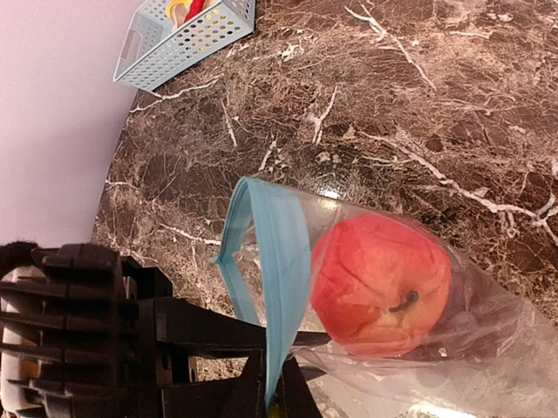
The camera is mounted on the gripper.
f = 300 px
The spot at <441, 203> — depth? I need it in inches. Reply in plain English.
From the viewpoint of this photo, the spot at <441, 203> is 8.8 in away.
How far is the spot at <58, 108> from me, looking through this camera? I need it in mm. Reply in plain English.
From the lens, the spot at <58, 108> is about 497 mm away.
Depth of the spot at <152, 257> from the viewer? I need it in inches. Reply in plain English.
The spot at <152, 257> sits 17.1 in from the camera.
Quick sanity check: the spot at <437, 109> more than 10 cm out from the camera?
yes
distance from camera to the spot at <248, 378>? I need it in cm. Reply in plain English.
The range from the camera to the spot at <248, 378> is 7.2 cm.
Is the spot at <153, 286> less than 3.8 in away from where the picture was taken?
no
